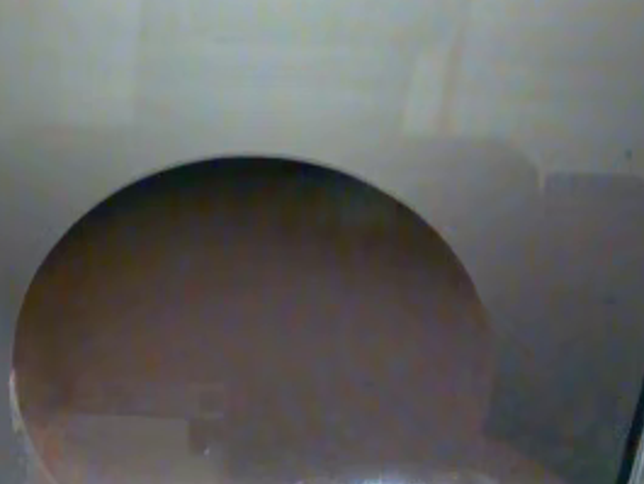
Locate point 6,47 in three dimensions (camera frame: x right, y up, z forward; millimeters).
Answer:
(-26, 16, 64)

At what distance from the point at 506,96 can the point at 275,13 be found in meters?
0.021

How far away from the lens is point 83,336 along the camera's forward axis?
7.5 centimetres

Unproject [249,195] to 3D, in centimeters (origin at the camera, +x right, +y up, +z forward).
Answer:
(-0.7, 0.4, 7.1)

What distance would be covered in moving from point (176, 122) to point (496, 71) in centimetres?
2.7

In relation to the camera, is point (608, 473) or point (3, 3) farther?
point (608, 473)

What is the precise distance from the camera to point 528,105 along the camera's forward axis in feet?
0.231

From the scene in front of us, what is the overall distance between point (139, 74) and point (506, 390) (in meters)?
0.047

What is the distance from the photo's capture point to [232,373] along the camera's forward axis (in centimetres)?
7.7

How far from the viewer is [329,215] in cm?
7.2

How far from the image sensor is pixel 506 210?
0.074 metres

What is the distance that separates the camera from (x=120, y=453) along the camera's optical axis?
3.12 inches

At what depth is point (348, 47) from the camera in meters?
0.067

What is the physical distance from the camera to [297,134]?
0.227 feet

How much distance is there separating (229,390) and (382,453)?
0.017 meters

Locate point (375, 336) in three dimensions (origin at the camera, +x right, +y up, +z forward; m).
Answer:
(0.005, -0.009, 0.077)

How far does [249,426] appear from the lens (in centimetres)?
7.9

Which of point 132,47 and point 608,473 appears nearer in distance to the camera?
point 132,47

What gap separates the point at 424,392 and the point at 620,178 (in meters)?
0.027
